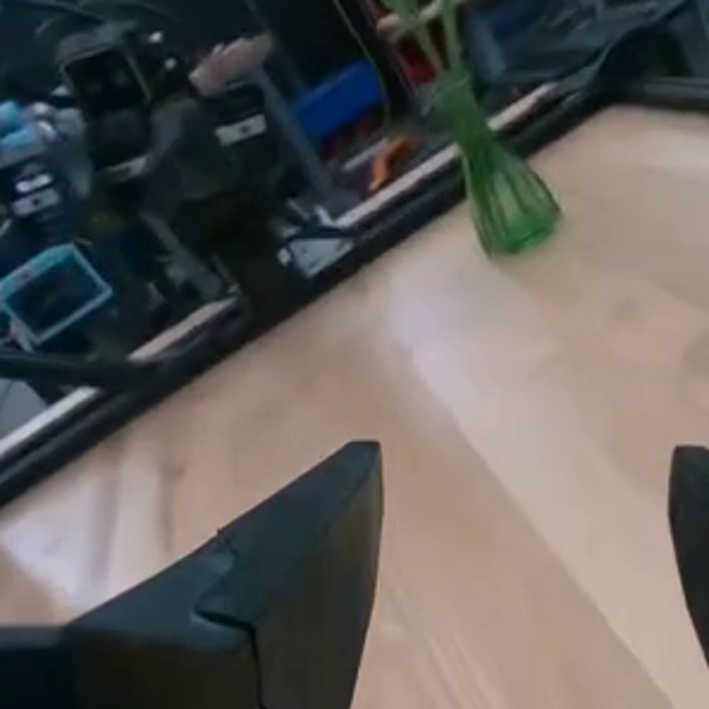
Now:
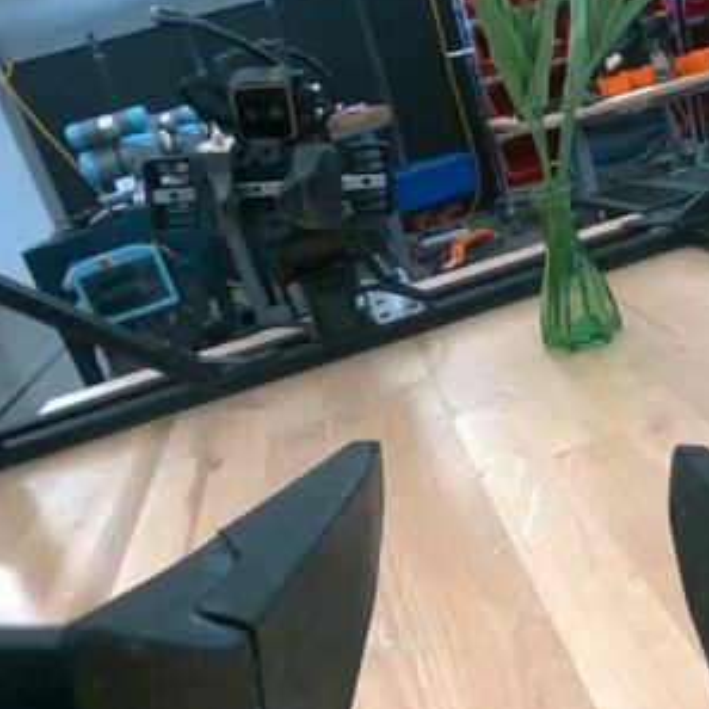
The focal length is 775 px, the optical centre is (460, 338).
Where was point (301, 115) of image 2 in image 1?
[151, 74]
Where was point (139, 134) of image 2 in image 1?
[17, 132]
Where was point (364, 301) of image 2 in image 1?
[288, 255]
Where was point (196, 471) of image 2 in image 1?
[160, 486]
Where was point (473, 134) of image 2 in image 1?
[365, 41]
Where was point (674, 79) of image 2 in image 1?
out of view
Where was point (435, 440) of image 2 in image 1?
[397, 388]
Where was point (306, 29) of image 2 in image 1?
out of view
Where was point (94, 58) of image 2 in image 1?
out of view
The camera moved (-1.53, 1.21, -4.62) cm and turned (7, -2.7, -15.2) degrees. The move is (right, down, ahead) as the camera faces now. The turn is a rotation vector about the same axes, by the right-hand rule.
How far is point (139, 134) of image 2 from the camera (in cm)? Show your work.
In image 1: (17, 132)
Lens distortion: small
Without the rotation = (17, 132) rotated by (-7, 2.7, 15.2) degrees = (130, 136)
Disparity in x = 130 - 139 = -9 px, too small to triangulate
Depth by eye: about 270.7 cm
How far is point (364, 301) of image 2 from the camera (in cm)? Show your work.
In image 1: (288, 255)
Lens distortion: small
Without the rotation = (288, 255) rotated by (-7, 2.7, 15.2) degrees = (342, 313)
Disparity in x = 342 - 364 = -22 px
Pixels from centre = 342 - 460 = -118 px
Depth = (focal length * move right - pixels from centre * move ahead) / disparity = (775 * (-1.53) - (-118) * (-4.62)) / (-22) = (-1185.75 - 545.16) / (-22) = -1730.91 / (-22) = 78.7 cm
